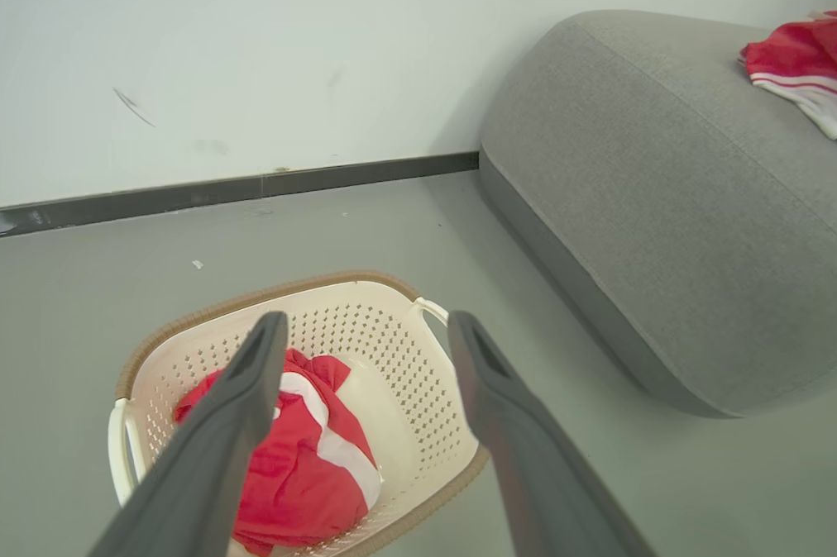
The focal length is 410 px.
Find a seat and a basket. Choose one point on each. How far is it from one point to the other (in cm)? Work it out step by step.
Seat: pixel (658, 187), depth: about 45.4 cm
Basket: pixel (263, 299), depth: about 37.9 cm
Difference in the image plane: about 44.3 cm
Depth difference = 45.4 - 37.9 = 7.5 cm
Distance = sqrt(difference in the image plane^2 + depth difference^2) = sqrt(44.3^2 + 7.5^2) = 44.9 cm
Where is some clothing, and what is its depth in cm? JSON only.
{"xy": [309, 468], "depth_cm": 39.5}
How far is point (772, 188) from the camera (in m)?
0.380
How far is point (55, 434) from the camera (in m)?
0.403
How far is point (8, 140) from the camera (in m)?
0.445
